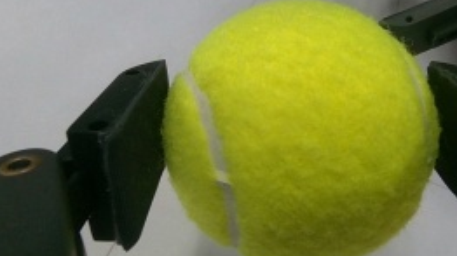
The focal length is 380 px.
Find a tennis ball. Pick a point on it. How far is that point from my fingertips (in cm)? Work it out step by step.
Where the fingertips would meet: pixel (288, 104), depth ≈ 10.8 cm
Tennis ball: pixel (300, 131), depth ≈ 6.2 cm
Ahead = object depth − fingertip depth = 6.2 − 10.8 = -4.6 cm
Right of the fingertips ≈ 0.0 cm
Down from the fingertips ≈ 0.6 cm
Total distance = √(ahead² + right² + down²) = √((-4.6)² + 0.0² + 0.6²) = 4.6 cm
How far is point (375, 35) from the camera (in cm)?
7.2
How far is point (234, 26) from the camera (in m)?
0.074
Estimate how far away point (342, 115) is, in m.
0.062
